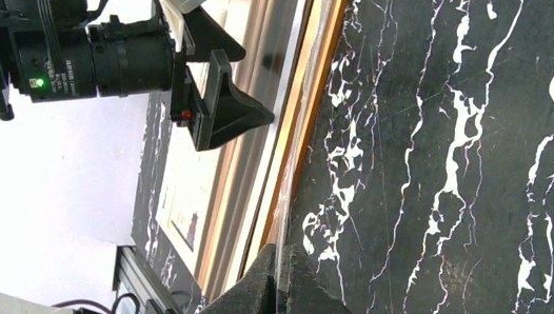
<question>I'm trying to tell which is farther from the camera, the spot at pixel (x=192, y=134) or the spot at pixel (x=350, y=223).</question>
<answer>The spot at pixel (x=192, y=134)</answer>
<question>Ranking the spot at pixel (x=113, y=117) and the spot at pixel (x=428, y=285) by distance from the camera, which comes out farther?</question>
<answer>The spot at pixel (x=113, y=117)</answer>
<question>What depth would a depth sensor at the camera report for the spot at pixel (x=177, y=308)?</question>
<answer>64.7 cm</answer>
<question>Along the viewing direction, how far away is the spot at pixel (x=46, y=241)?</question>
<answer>88.2 cm</answer>
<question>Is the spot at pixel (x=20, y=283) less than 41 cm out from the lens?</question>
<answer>Nope</answer>
